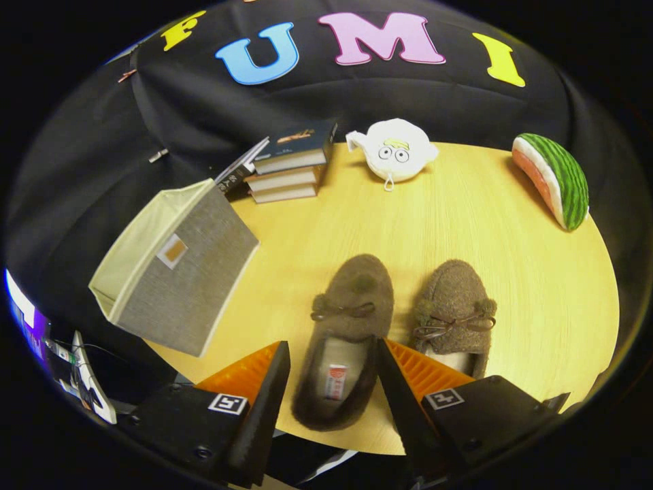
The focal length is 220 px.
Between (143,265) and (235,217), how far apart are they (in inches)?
7.33

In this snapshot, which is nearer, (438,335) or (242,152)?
(438,335)

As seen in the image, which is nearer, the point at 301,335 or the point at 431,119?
the point at 301,335

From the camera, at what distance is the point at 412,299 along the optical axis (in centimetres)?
26.3

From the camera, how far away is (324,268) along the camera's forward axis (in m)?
0.341

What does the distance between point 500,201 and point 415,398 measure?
43.8 cm

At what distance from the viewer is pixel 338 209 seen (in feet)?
1.404

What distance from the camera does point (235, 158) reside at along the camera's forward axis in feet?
2.869

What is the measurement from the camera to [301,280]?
336mm

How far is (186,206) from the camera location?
10.04 inches

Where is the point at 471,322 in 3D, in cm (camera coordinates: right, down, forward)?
(13.8, 8.4, 16.9)

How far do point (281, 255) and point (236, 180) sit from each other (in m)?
0.248

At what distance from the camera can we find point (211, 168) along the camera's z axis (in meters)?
0.929

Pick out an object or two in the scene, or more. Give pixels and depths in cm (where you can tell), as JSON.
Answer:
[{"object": "round wooden table", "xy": [490, 224], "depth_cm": 30.5}, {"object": "white plush toy", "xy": [398, 153], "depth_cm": 38.5}, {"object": "watermelon-slice plush", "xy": [554, 180]}, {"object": "grey fabric storage box", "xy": [191, 280], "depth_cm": 27.2}]

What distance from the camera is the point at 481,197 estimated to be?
1.154 feet

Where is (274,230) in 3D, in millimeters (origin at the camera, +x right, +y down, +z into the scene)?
(-104, -34, 438)

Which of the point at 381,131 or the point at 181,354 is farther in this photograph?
the point at 381,131

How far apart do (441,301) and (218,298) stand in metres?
0.321
